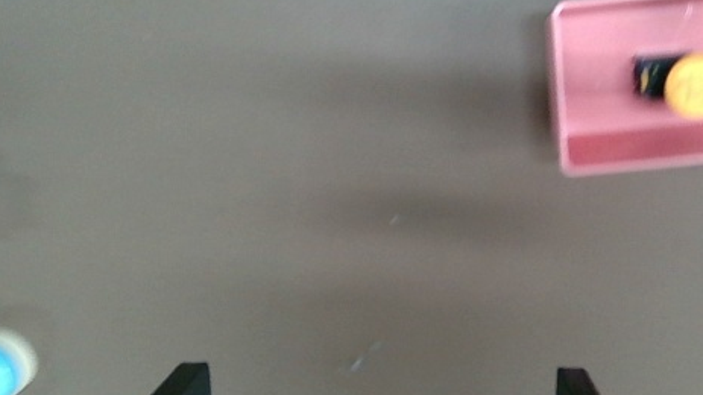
Horizontal side of the pink tray at (611, 131) where the fingertips appear: left
The sideways direction that takes the gripper away from the yellow button is left.
best vertical move in the frame to get closer to the pink tray at (611, 131): up
